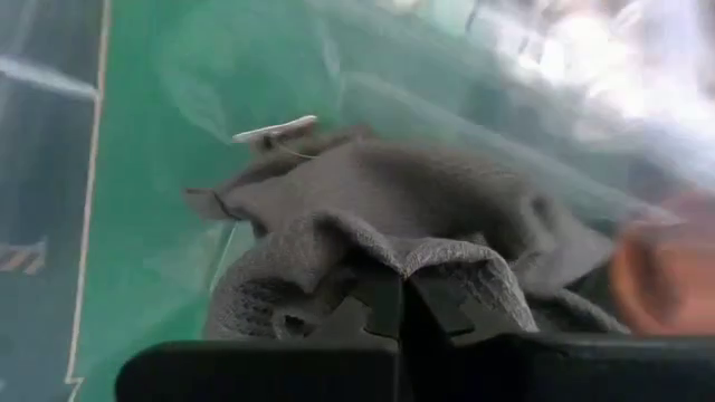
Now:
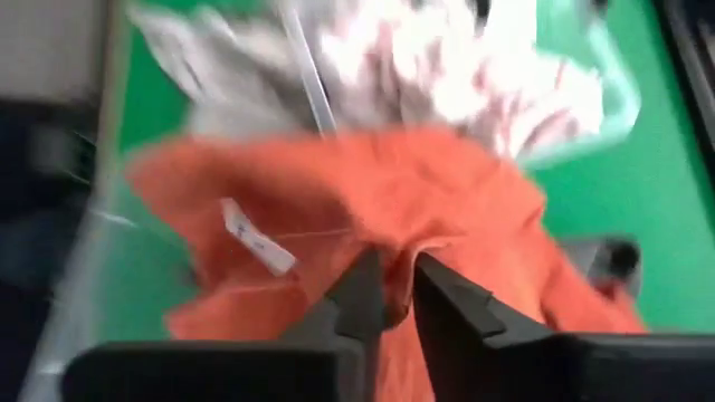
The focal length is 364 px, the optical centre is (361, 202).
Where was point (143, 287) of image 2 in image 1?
[155, 186]
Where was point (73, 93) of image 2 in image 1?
out of view
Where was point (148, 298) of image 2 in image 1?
[160, 204]
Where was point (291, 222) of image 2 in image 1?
moved
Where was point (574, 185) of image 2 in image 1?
out of view
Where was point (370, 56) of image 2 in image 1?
out of view
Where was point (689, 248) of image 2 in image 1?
out of view
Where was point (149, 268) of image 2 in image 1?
[164, 159]
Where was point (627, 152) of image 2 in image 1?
out of view
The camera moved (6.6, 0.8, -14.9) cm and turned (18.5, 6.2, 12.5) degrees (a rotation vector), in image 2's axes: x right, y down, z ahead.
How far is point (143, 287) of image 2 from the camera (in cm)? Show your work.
Same point in image 1: (155, 186)
Lens distortion: small
Without the rotation = (155, 186) rotated by (-18.5, -6.2, -12.5) degrees = (99, 366)
Parallax in y = 366 - 287 = 79 px
Pixels from centre = 366 - 202 = 164 px
Depth = (focal length * move down - pixels from centre * move ahead) / parallax = (364 * 0.8 - 164 * (-14.9)) / 79 = (291.2 - (-2443.6)) / 79 = 2734.8 / 79 = 34.6 cm
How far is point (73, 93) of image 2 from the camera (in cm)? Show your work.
Same point in image 1: out of view, so can't triangulate
Depth by eye ≈ 39.6 cm
